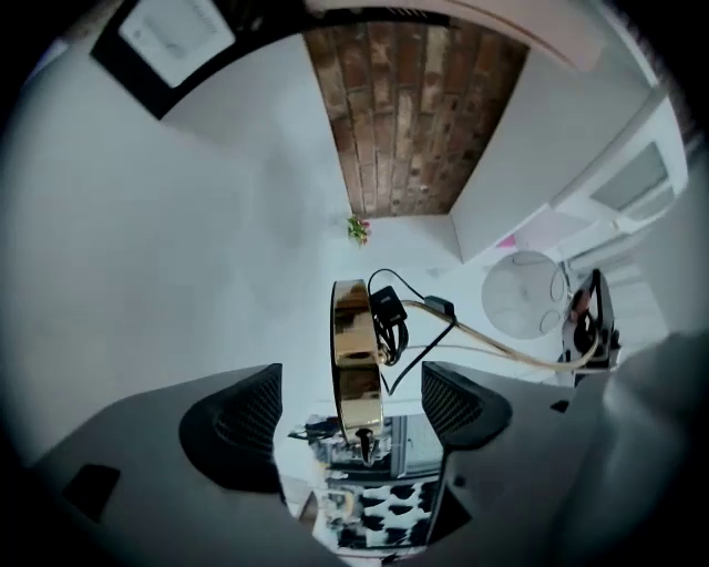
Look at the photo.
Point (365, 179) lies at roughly 0.559 m from the camera.
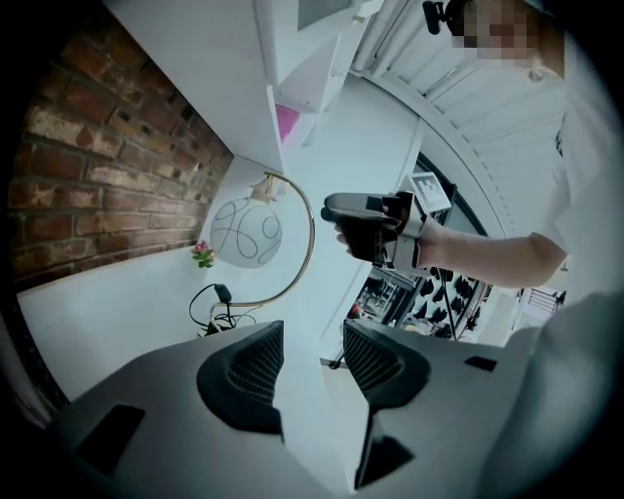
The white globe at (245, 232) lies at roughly 0.206 m from the camera.
